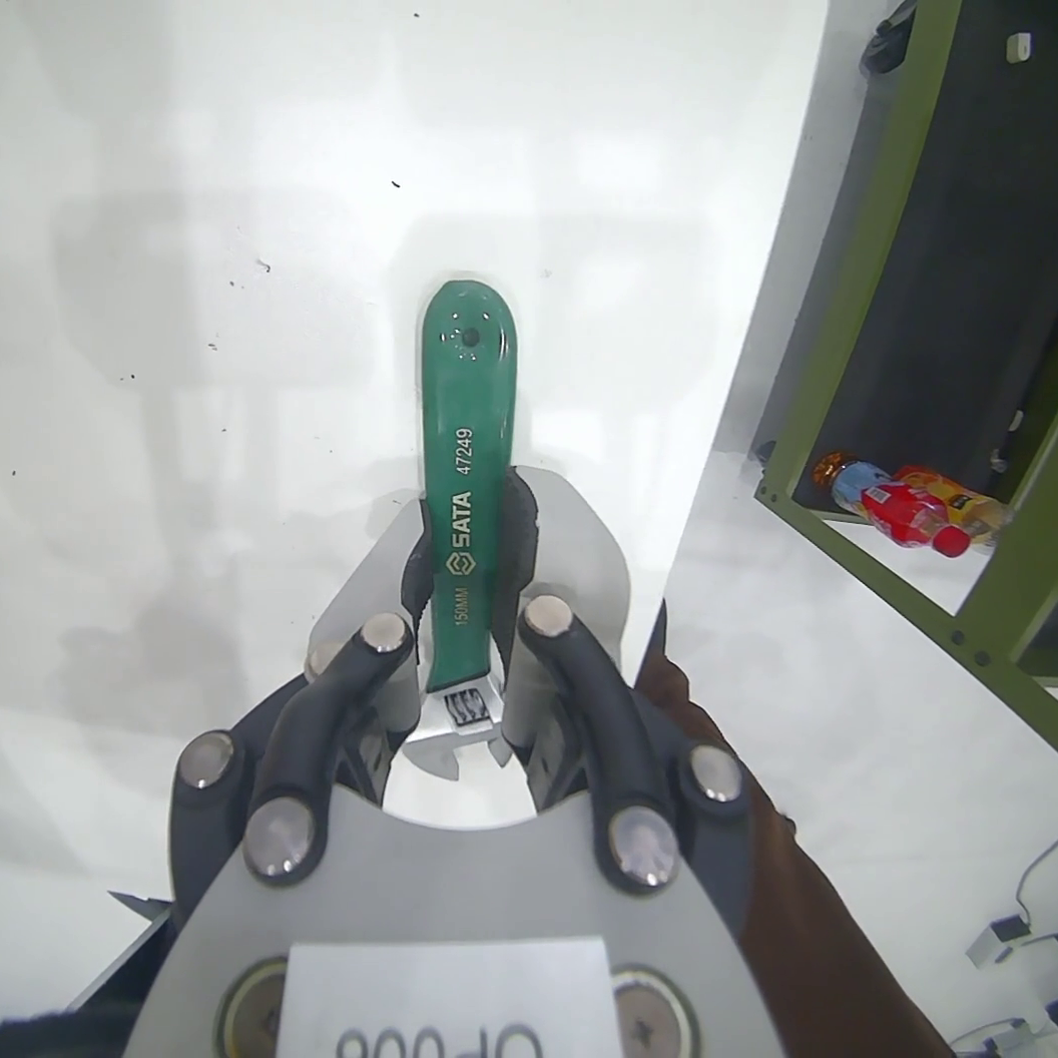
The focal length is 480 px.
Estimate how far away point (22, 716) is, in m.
0.170
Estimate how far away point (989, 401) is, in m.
0.595
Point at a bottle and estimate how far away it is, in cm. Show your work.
Pixel: (903, 512)
Endpoints: (820, 462), (966, 549)
Apparent size = sqrt((966 - 820)^2 + (549 - 462)^2) = 170 px
Actual size ≈ 19.8 cm
Distance from the camera = focal length * actual size / apparent size = 480 * 19.8 / 170 = 55.9 cm
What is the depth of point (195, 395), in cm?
11.4
